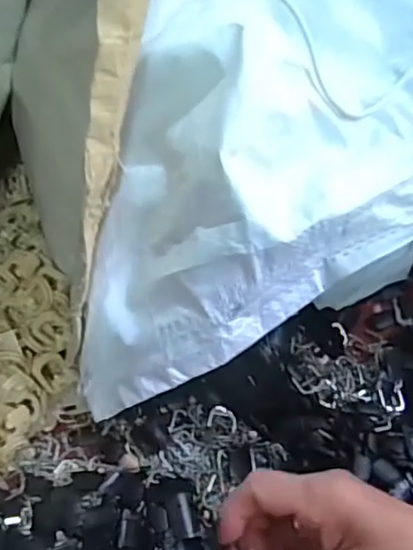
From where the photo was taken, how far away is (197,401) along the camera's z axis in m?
0.414

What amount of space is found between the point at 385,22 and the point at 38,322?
0.969 feet

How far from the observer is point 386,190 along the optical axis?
352mm

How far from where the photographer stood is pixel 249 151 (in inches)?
13.44

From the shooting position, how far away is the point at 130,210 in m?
0.371

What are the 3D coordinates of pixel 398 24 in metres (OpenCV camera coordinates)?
(0.121, -0.155, 0.412)

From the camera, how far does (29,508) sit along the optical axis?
367mm

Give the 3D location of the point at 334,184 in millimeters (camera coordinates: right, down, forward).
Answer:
(72, -48, 352)

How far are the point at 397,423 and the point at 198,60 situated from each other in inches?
10.46

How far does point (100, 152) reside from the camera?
1.003 feet

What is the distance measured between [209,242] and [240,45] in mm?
112

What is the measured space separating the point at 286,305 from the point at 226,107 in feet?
0.383

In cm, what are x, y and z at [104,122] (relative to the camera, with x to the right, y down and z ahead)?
(-5.0, -7.1, 29.8)

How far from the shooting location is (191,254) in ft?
1.118

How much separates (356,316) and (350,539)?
0.732ft

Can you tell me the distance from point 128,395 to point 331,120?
0.205 m

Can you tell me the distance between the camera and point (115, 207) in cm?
37.2

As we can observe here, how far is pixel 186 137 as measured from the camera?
0.362 m
